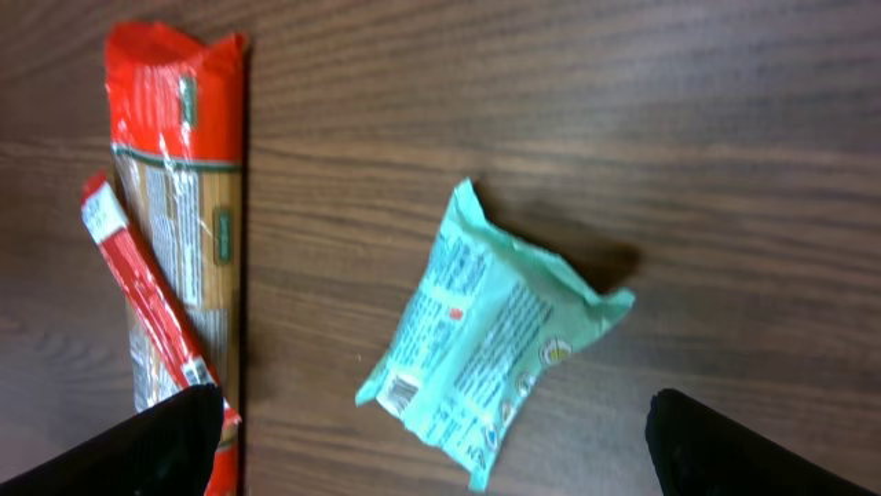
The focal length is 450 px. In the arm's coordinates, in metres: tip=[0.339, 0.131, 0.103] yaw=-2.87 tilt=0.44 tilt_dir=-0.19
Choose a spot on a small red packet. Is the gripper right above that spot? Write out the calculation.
Small red packet: pixel (135, 270)
Spot straight below the gripper: (520, 293)
Gap right in the image ~ -0.213 m
Gap up in the image ~ -0.015 m, after correcting for the viewing angle (in raw pixels, the point is above the landing spot)
Image right, in the arm's axes = (cos(yaw), sin(yaw)) = (cos(-2.87), sin(-2.87)) = (-0.963, -0.268)
Image up, in the arm's axes = (-sin(yaw), cos(yaw)) = (0.268, -0.963)
Move = gap right * image right + gap up * image up = -0.213 * (-0.963, -0.268) + (-0.015) * (0.268, -0.963) = (0.201, 0.072) m
Goal = tip + move = (0.339, 0.131) + (0.201, 0.072) = (0.540, 0.203) m
Distance to move = sqrt(0.201**2 + 0.072**2) = 0.214 m
Lined up (within 0.02 m)? 0.214 >= 0.02, so no
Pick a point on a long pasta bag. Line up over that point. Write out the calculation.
Long pasta bag: pixel (175, 77)
Spot straight below the gripper: (520, 293)
Gap right in the image ~ -0.175 m
Gap up in the image ~ 0.084 m
Image right, in the arm's axes = (cos(yaw), sin(yaw)) = (cos(-2.87), sin(-2.87)) = (-0.963, -0.268)
Image up, in the arm's axes = (-sin(yaw), cos(yaw)) = (0.268, -0.963)
Move = gap right * image right + gap up * image up = -0.175 * (-0.963, -0.268) + 0.084 * (0.268, -0.963) = (0.191, -0.034) m
Goal = tip + move = (0.339, 0.131) + (0.191, -0.034) = (0.530, 0.097) m
Distance to move = sqrt(0.191**2 + (-0.034)**2) = 0.194 m
Already lined up (within 0.02 m)? 0.194 >= 0.02, so no
